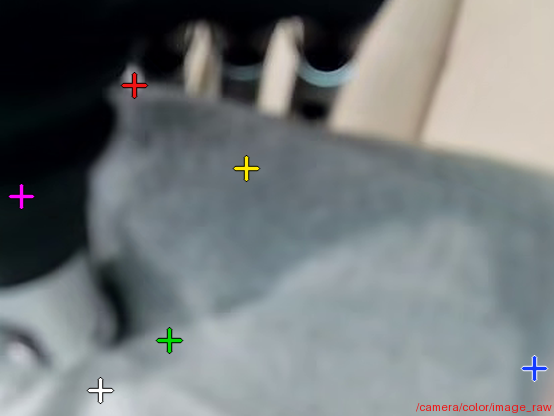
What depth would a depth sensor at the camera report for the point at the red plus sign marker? 10.8 cm.
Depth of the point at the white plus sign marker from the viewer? 8.3 cm.
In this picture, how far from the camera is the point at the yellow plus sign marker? 9.8 cm.
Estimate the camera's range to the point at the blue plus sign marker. 9.2 cm.
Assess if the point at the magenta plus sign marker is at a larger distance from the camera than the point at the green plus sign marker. No.
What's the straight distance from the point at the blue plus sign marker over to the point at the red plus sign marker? 11.0 cm.
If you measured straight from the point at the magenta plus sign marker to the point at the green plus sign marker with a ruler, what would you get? 4.5 cm.
